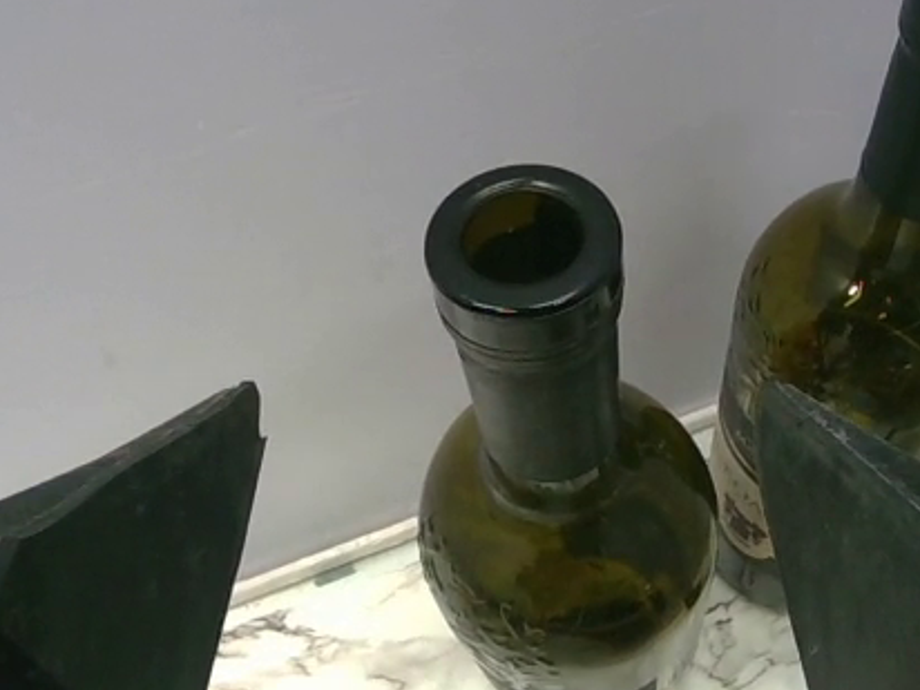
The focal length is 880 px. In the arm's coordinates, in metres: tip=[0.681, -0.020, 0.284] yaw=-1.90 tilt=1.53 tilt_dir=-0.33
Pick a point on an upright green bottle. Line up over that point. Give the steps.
Upright green bottle: pixel (566, 577)
Where the gripper would land: (504, 406)
Offset right in the image ≈ 0.005 m
Offset up in the image ≈ -0.009 m
Image right, in the arm's axes = (cos(yaw), sin(yaw)) = (cos(-1.90), sin(-1.90)) = (-0.323, -0.946)
Image up, in the arm's axes = (-sin(yaw), cos(yaw)) = (0.946, -0.323)
Move = offset right * image right + offset up * image up = 0.005 * (-0.323, -0.946) + (-0.009) * (0.946, -0.323) = (-0.010, -0.002) m
Target = tip + move = (0.681, -0.020) + (-0.010, -0.002) = (0.671, -0.022) m
Length of the move = sqrt((-0.010)^2 + (-0.002)^2) = 0.010 m
Lined up before the move (within 0.02 m)? 0.010 < 0.02, so yes
